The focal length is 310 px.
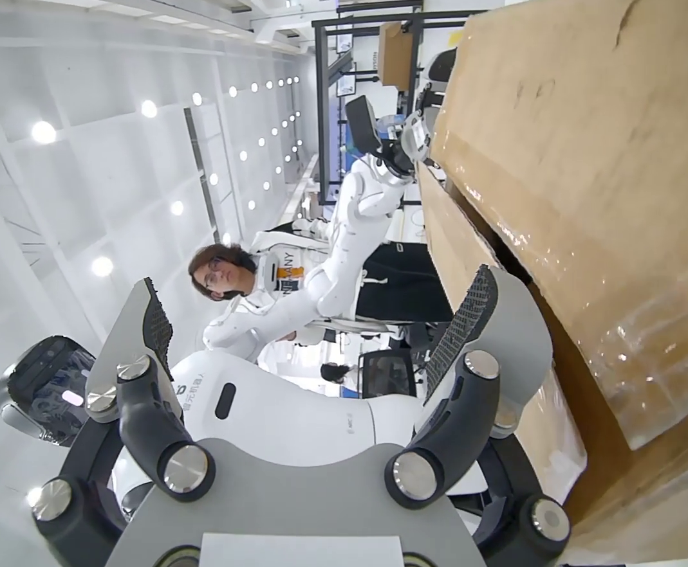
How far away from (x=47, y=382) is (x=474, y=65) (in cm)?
75.8

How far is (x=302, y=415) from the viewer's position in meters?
0.55

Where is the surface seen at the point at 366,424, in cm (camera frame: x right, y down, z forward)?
(3.2, 23.8, 53.9)

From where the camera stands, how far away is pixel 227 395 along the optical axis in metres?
0.54

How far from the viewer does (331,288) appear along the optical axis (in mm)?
730

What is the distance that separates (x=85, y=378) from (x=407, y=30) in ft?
5.09

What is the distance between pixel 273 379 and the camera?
1.980 feet

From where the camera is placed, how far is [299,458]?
0.49 m

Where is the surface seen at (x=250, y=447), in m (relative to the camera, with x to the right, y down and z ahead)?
(-0.154, 0.261, 0.490)

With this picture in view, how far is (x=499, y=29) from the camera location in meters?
0.19

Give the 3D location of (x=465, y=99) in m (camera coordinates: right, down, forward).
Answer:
(0.100, -0.152, 0.247)

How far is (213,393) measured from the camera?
52.8 centimetres

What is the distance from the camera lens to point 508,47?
0.18m

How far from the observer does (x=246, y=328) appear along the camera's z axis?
74.3 centimetres
